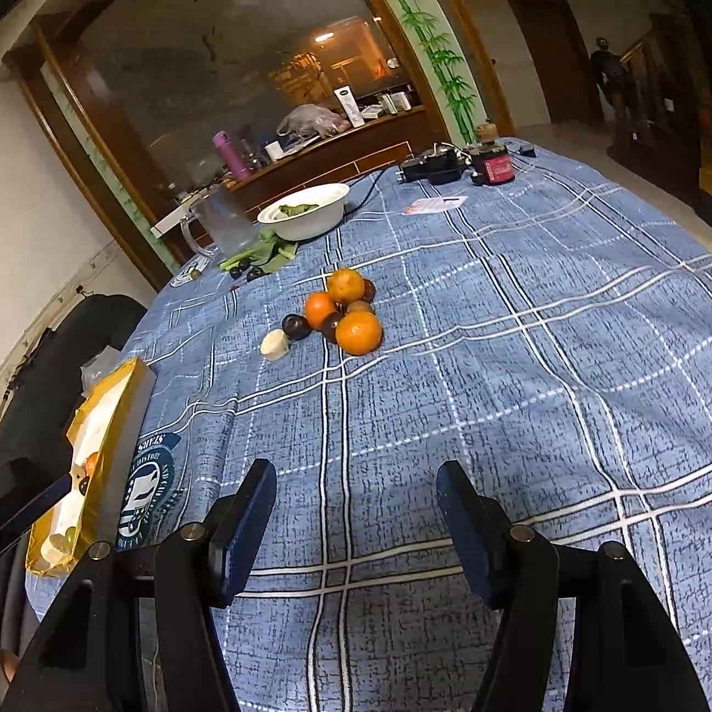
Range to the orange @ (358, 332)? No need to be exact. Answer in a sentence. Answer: The camera is 10 in from the orange @ (358, 332).
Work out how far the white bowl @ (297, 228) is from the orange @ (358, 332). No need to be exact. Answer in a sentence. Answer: The distance is about 11 in.
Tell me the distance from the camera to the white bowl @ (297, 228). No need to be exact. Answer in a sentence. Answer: Its depth is about 18 in.
